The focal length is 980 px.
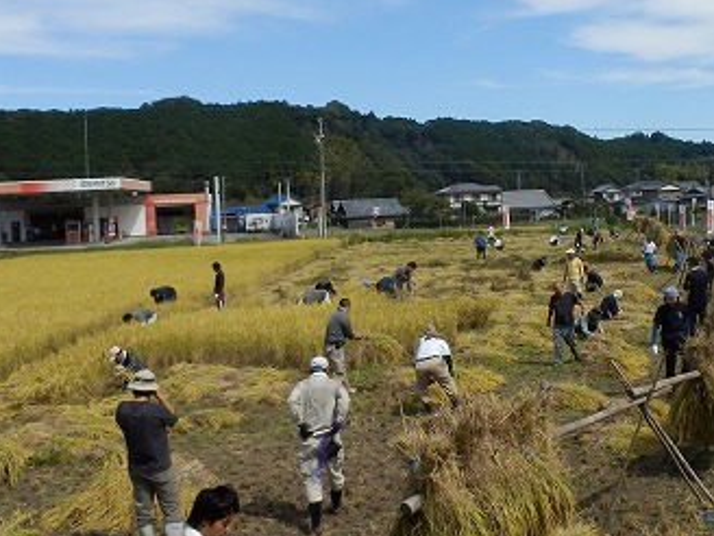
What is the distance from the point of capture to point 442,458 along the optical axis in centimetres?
606

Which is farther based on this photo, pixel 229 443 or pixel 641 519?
pixel 229 443

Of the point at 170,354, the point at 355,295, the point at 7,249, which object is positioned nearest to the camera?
the point at 170,354

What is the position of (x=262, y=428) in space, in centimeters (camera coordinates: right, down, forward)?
(-117, 201, 1278)

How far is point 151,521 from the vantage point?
27.2 feet

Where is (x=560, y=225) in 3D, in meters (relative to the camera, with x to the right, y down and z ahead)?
(14.15, -2.91, 66.67)

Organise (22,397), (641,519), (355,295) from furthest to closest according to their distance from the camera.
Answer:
(355,295)
(22,397)
(641,519)

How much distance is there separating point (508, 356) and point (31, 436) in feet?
25.2

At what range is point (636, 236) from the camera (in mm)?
45290

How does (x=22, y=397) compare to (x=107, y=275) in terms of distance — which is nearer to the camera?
(x=22, y=397)

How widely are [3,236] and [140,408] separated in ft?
218

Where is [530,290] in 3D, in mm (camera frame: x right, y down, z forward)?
(4689, 626, 26157)

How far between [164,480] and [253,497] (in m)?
1.97

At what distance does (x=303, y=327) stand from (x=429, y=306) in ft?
12.2

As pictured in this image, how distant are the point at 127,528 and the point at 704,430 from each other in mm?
5353

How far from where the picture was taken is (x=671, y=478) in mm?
9201

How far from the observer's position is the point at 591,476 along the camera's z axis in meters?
9.51

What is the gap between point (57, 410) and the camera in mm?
13811

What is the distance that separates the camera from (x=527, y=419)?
6.38 metres

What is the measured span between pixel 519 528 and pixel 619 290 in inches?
775

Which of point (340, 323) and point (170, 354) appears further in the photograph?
point (170, 354)

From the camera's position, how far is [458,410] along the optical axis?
6.32m

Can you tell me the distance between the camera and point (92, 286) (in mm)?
30360
